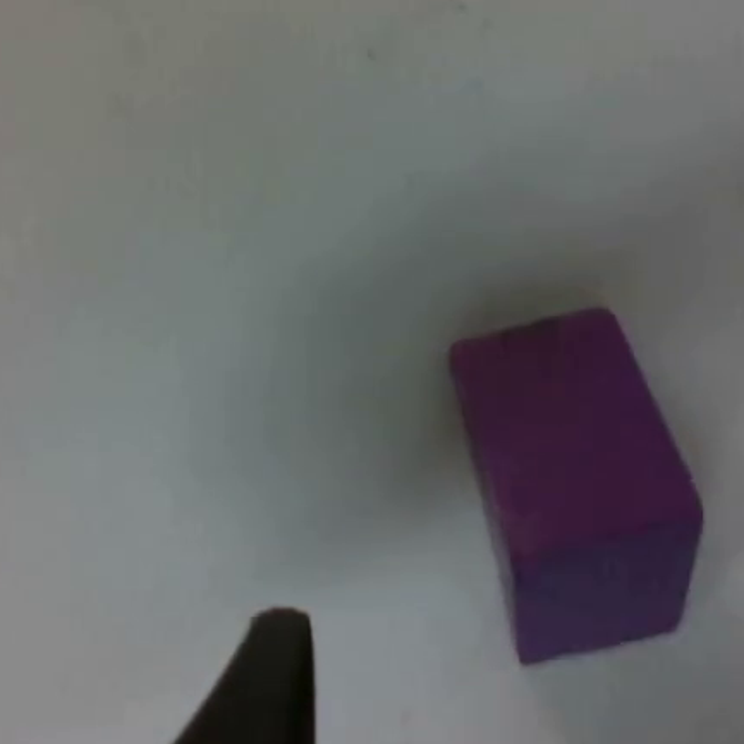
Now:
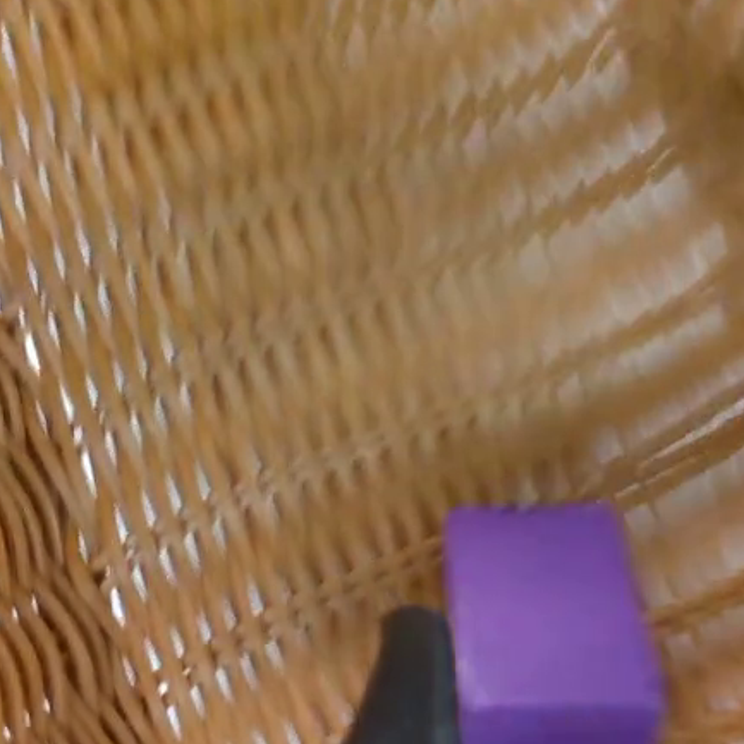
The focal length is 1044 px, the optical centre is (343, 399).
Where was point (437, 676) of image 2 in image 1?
on the gripper
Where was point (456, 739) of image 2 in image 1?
on the gripper
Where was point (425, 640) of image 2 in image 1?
on the gripper
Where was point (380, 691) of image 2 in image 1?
on the gripper
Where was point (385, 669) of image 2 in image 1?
on the gripper
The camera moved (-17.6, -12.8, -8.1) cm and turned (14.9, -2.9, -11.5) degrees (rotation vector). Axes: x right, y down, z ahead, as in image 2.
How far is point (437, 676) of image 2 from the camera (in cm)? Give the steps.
Match in image 1: it moves with the camera, so can't triangulate
Depth ≈ 9.8 cm
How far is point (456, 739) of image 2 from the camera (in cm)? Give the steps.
Match in image 1: it moves with the camera, so can't triangulate
Depth ≈ 8.8 cm
